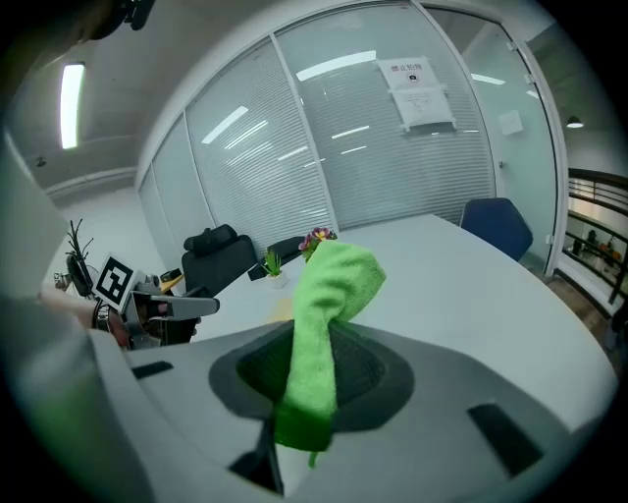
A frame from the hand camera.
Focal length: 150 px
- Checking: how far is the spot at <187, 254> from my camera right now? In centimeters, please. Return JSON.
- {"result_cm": 109.2}
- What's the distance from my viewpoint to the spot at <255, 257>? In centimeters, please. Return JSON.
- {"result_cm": 110.9}
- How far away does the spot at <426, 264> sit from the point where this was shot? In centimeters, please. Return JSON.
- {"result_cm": 33.4}
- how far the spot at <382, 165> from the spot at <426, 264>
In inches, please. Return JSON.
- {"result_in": 25.2}
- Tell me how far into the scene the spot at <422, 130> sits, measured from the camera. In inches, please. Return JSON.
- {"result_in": 22.2}
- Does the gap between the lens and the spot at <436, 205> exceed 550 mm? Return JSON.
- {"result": true}
